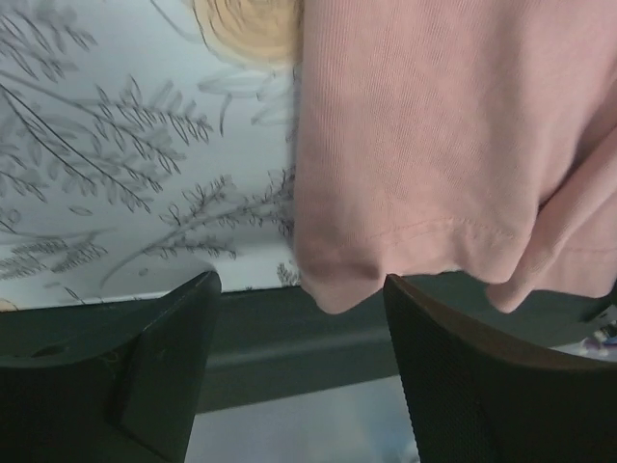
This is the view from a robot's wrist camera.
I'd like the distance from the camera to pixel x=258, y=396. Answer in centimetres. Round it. about 24 centimetres
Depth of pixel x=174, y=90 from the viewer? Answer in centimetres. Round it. about 10 centimetres
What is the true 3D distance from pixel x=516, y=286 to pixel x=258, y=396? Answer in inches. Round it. about 7 inches
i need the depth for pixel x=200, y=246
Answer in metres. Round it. about 0.14 metres
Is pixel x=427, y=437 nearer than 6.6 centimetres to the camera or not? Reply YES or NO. NO
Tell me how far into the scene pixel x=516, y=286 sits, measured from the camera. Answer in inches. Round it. about 7 inches
